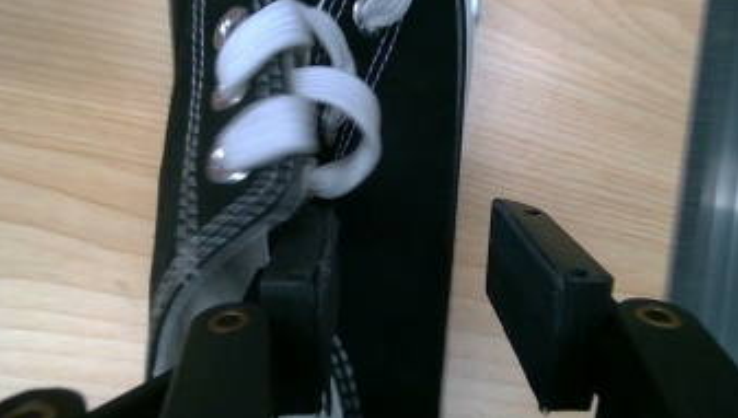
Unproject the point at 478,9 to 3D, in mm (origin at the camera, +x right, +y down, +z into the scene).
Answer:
(38, -69, 162)

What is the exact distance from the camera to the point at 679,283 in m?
0.17

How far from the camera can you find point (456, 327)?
6.26 inches

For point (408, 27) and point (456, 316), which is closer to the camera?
point (408, 27)

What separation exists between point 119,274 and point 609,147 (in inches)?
6.70

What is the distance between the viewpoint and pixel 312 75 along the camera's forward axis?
0.296ft

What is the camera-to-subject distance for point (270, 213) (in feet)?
0.28

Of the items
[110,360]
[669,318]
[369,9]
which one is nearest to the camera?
[669,318]

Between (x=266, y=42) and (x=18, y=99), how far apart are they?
0.371 ft

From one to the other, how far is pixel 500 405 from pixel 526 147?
88mm

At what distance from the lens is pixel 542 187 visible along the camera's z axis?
16.4 cm

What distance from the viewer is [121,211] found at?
0.15m

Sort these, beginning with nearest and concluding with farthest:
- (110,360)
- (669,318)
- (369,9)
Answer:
(669,318)
(369,9)
(110,360)

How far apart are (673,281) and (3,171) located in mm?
226

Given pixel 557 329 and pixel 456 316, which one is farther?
pixel 456 316

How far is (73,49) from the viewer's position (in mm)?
153

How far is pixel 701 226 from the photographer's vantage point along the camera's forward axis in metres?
0.17

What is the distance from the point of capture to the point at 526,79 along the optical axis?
0.544 feet

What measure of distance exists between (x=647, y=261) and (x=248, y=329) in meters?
0.15

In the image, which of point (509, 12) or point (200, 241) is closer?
point (200, 241)

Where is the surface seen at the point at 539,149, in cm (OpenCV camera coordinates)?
(5.9, -2.1, 16.5)

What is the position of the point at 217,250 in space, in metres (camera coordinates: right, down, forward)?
(-0.027, 0.007, 0.086)

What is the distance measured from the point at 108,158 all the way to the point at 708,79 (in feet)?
0.69
